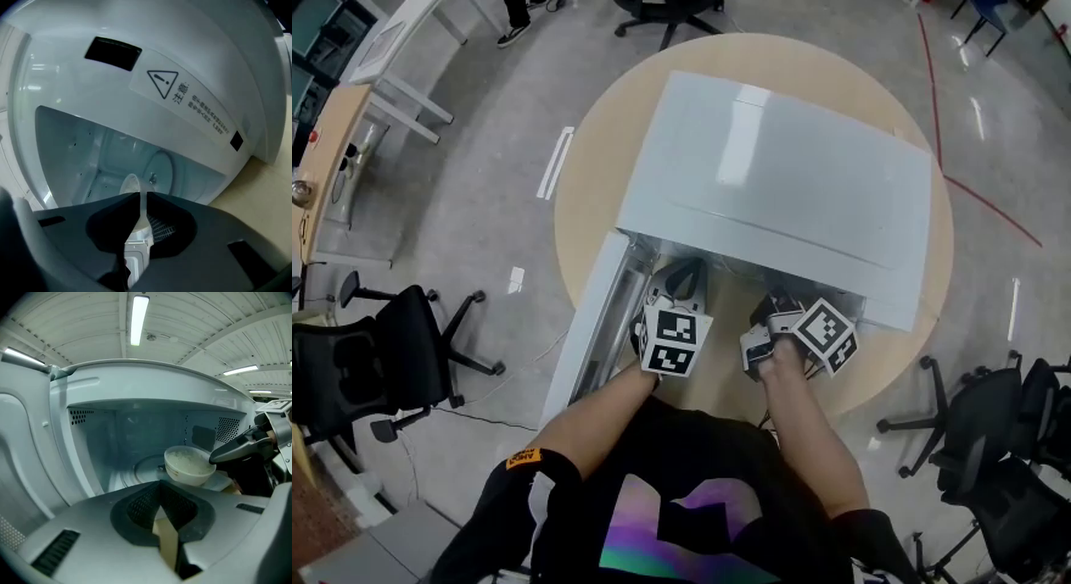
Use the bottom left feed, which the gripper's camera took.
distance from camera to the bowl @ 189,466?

around 0.139 m

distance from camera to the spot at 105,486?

around 0.149 m

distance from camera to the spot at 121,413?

around 0.315 m

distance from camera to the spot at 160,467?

around 0.257 m

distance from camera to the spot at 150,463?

around 0.283 m

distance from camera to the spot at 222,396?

around 0.082 m

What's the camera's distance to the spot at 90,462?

around 0.106 m

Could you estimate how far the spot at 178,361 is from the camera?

around 2.423 m

